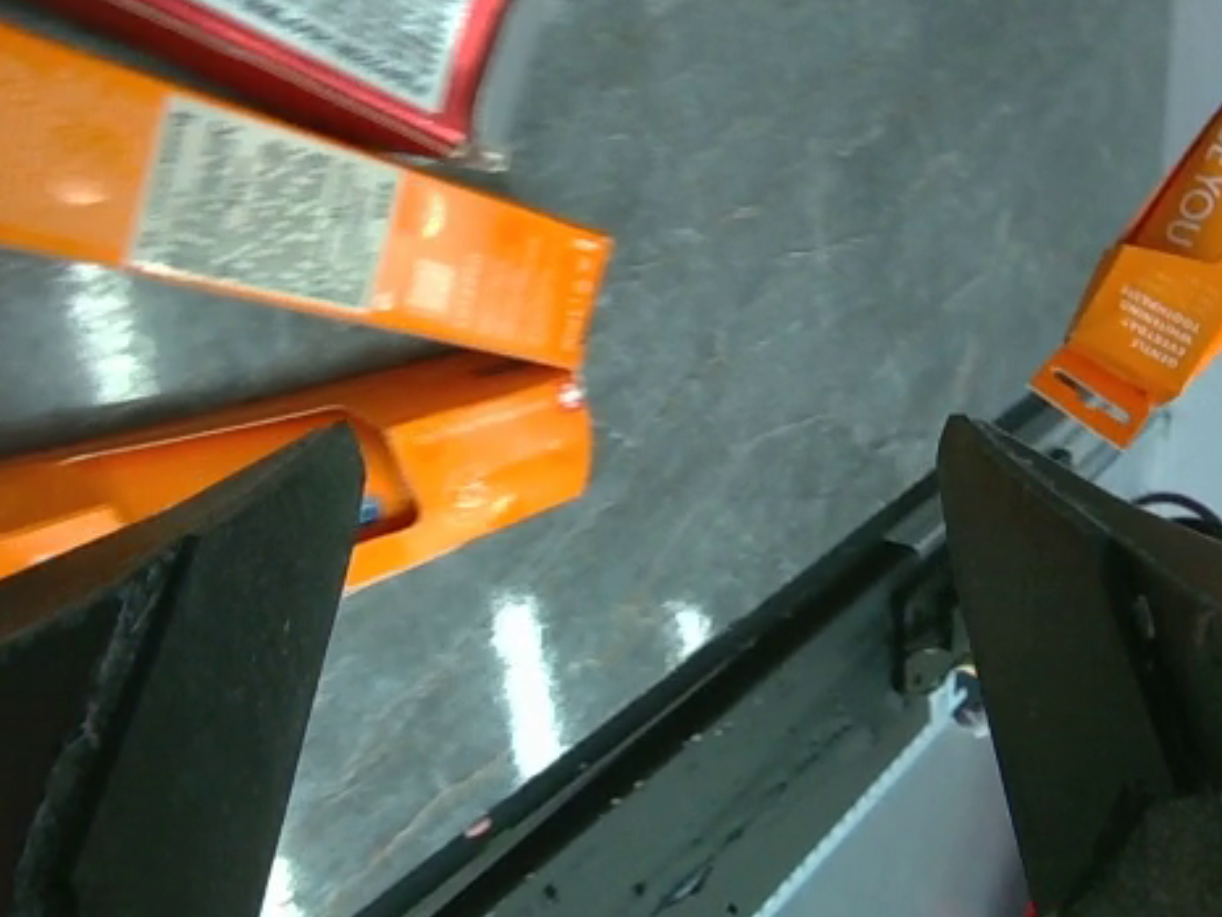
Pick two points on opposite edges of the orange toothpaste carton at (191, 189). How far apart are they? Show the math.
Real span: about 3.6 cm
Edge pixels: (172, 278), (211, 99)
Apparent span = sqrt((211 - 172)^2 + (278 - 99)^2) = 183 px
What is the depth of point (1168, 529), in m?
0.101
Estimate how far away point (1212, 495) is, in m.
0.805
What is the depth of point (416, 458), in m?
0.249
